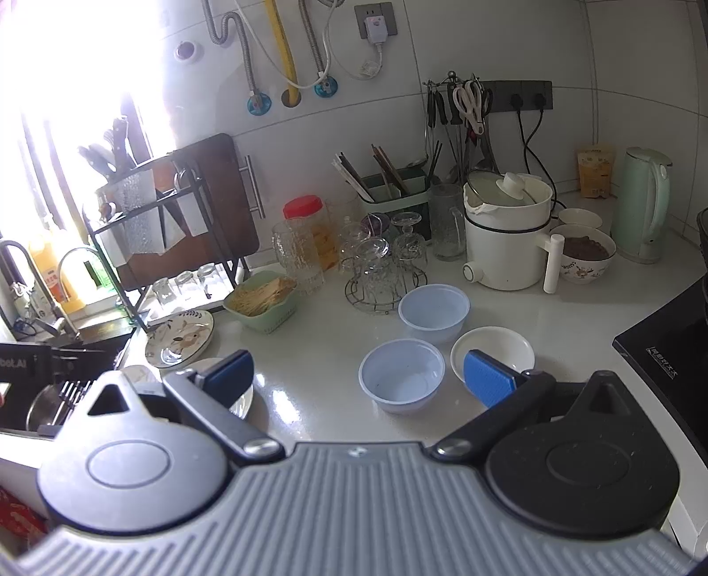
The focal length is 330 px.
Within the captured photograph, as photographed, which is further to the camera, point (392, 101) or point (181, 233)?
point (392, 101)

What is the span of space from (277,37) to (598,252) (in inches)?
31.54

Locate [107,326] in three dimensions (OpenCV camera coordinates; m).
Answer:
(-0.762, 0.165, 0.767)

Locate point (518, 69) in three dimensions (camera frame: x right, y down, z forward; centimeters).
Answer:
(43.8, -55.6, 68.9)

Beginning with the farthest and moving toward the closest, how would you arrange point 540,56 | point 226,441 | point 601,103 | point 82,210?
point 601,103
point 540,56
point 82,210
point 226,441

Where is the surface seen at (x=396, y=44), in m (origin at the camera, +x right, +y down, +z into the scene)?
(0.090, -0.538, 0.633)

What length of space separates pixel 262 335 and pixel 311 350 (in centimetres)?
12.2

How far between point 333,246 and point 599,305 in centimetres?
60.1

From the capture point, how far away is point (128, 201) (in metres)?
0.553

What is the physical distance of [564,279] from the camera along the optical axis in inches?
22.28

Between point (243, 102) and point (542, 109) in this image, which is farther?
point (542, 109)

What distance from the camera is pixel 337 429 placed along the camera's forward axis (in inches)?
16.34

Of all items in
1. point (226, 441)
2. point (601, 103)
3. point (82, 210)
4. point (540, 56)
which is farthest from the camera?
point (601, 103)

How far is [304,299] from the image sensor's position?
2.292 feet

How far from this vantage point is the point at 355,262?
0.619m

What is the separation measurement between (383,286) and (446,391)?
21.7 centimetres

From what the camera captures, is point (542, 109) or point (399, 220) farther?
point (542, 109)

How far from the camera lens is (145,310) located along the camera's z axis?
2.439ft

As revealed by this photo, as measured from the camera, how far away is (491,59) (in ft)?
2.201

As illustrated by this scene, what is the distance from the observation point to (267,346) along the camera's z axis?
591mm

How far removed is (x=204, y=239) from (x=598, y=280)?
88.3 cm

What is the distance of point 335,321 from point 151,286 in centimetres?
54.1

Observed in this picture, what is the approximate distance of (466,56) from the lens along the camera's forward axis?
662 millimetres
